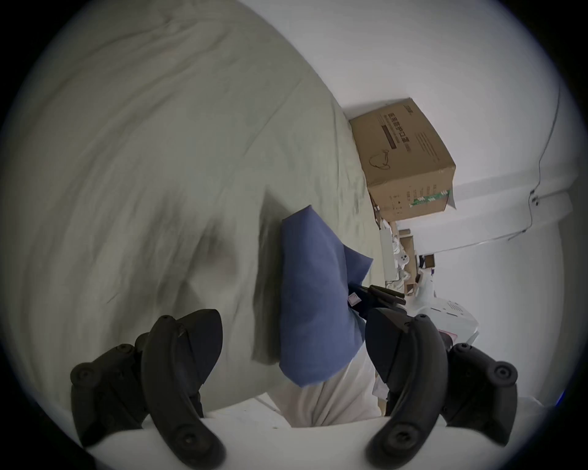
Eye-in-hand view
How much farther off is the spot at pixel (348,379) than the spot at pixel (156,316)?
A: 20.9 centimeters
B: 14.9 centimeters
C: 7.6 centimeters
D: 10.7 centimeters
A
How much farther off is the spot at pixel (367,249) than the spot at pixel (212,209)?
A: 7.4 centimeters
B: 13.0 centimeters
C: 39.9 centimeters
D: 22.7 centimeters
C
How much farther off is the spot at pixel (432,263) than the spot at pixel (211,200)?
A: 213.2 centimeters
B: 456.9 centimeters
A
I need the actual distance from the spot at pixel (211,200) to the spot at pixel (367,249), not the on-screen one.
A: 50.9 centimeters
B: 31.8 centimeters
A
